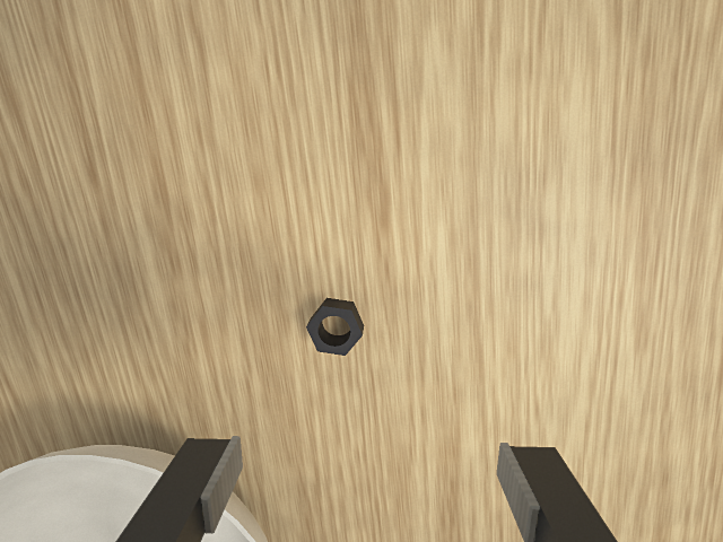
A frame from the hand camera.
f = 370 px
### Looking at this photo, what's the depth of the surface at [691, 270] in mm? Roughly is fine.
186 millimeters

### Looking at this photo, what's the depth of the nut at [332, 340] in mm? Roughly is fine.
200 millimeters

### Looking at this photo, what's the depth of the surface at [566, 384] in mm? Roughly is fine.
205 millimeters

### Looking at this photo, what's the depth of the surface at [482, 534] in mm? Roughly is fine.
235 millimeters

